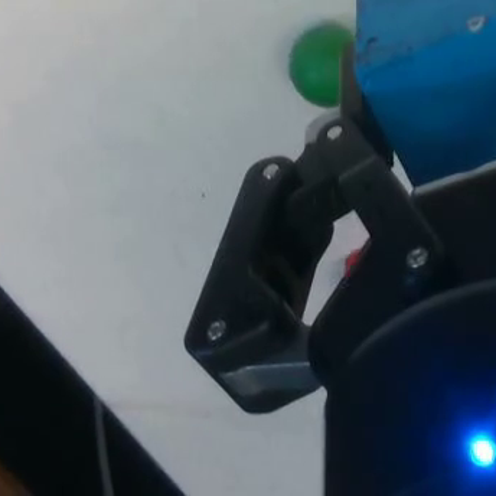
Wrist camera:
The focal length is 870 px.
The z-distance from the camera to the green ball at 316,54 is 443 millimeters.
